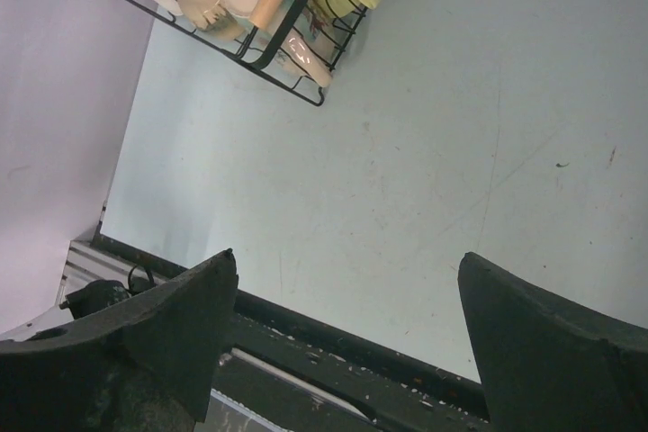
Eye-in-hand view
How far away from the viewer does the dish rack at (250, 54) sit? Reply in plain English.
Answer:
Close to 15.8 in.
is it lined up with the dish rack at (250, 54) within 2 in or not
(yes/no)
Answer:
no
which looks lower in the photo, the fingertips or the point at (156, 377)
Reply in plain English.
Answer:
In the photo, the point at (156, 377) appears lower than the fingertips.
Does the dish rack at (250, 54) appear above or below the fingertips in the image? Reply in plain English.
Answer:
In the image, the dish rack at (250, 54) is above the fingertips.
